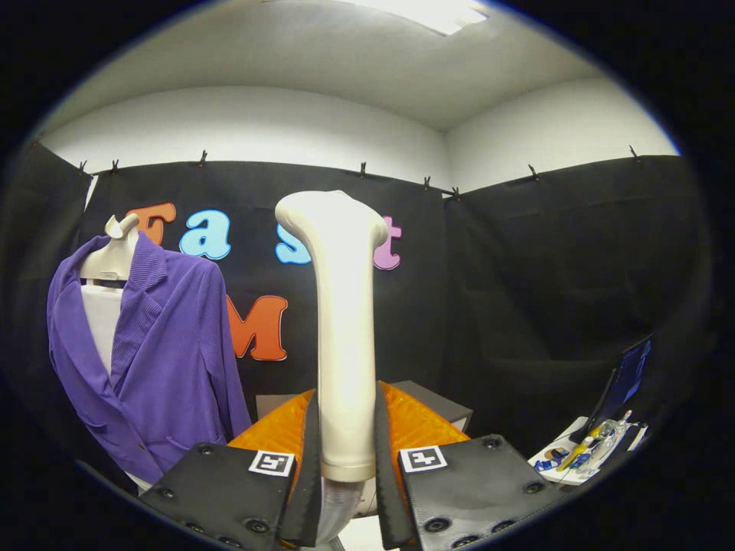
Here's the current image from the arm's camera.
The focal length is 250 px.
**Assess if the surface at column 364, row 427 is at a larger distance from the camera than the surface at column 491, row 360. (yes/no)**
No.

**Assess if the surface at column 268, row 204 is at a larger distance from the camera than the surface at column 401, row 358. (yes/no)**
No.

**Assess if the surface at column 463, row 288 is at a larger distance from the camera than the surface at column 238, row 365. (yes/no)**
Yes.

